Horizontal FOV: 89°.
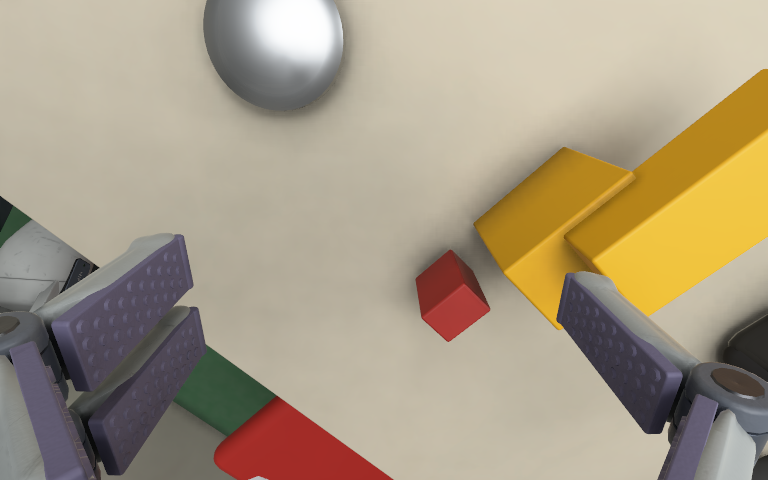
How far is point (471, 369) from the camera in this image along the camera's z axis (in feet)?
1.245

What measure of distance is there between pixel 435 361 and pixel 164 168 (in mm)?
287

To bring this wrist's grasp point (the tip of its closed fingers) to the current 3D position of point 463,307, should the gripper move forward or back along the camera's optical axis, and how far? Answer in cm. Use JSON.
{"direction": "forward", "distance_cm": 14.1}

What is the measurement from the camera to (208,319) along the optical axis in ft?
1.174

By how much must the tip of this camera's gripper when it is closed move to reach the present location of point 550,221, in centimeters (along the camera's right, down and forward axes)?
(10.3, -3.0, 10.9)

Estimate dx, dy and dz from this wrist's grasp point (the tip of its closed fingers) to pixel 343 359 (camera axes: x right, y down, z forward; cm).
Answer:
(-3.7, 9.5, 24.3)

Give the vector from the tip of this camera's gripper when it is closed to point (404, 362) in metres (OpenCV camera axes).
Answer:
(0.021, 0.098, 0.245)

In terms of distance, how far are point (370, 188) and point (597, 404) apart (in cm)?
31.6

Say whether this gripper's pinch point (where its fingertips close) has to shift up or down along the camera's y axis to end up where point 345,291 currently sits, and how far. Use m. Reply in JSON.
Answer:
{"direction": "down", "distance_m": 0.027}

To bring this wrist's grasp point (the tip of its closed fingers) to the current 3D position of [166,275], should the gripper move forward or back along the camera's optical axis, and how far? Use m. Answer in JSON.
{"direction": "back", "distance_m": 0.019}

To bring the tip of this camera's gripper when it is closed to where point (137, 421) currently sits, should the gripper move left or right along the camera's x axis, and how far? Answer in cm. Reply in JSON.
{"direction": "left", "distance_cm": 6.1}

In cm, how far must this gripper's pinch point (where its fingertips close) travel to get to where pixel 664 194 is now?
15.8

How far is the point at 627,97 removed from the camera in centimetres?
28.7

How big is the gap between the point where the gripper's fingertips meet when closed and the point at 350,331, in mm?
242

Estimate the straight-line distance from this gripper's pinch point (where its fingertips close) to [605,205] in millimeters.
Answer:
159

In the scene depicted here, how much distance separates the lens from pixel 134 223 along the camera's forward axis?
0.323m

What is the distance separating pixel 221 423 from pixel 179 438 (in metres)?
0.144

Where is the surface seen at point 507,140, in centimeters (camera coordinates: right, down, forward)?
(9.3, -7.5, 29.8)

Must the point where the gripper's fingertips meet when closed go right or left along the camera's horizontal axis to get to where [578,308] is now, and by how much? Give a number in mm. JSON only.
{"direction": "right", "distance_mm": 60}

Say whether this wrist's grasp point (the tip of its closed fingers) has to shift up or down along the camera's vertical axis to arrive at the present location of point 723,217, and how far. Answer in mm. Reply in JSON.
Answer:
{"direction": "up", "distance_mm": 29}
